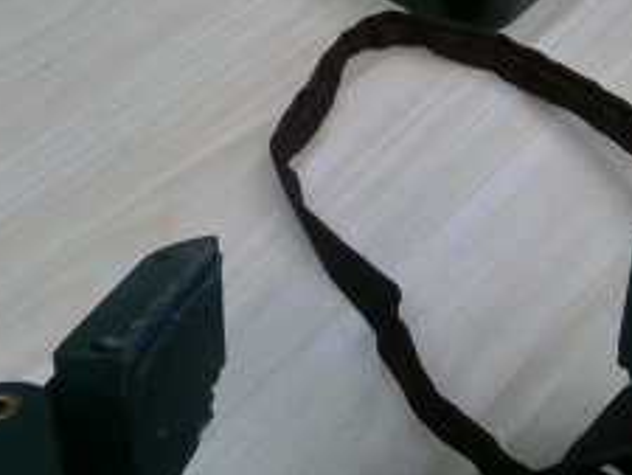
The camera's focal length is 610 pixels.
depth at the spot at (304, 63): 21.6 cm
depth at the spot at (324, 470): 14.5 cm
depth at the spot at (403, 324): 15.9 cm
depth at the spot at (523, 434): 14.2 cm
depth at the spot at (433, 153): 18.8 cm
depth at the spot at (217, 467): 15.0 cm
